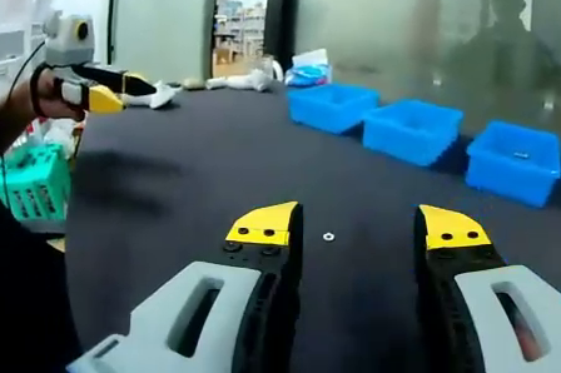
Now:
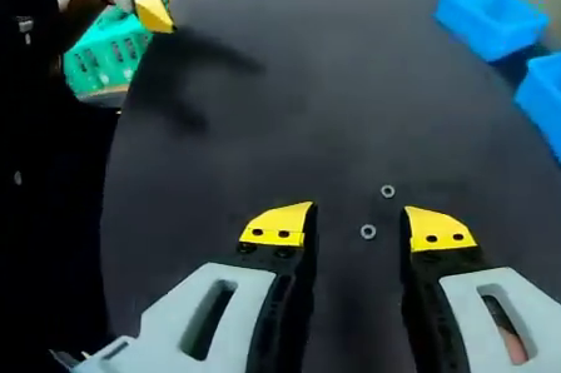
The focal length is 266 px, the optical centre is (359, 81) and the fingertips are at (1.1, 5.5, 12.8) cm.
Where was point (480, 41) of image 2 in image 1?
[329, 122]
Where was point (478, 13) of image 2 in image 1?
[323, 102]
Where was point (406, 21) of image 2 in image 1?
[270, 126]
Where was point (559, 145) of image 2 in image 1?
[412, 156]
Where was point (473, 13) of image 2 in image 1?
[319, 103]
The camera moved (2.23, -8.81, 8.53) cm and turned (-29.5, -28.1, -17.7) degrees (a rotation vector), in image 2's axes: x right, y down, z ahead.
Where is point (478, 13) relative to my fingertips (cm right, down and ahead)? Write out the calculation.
Same point in image 1: (323, 102)
Lens distortion: too large to triangulate
Depth by eye ≈ 29.6 cm
Right of the camera ≈ 14.6 cm
Down from the camera ≈ -8.4 cm
From the fingertips = (right, down, depth) - fingertips = (14.6, -8.4, 29.6) - (1.1, 5.5, 12.8) = (13.5, -13.9, 16.8) cm
Between the fingers? no
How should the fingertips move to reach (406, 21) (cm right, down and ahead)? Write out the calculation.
Same point in image 1: (270, 126)
Lens distortion: too large to triangulate
Depth by eye ≈ 34.6 cm
Right of the camera ≈ 6.2 cm
Down from the camera ≈ -8.0 cm
From the fingertips = (right, down, depth) - fingertips = (6.2, -8.0, 34.6) - (1.1, 5.5, 12.8) = (5.1, -13.5, 21.8) cm
Between the fingers? no
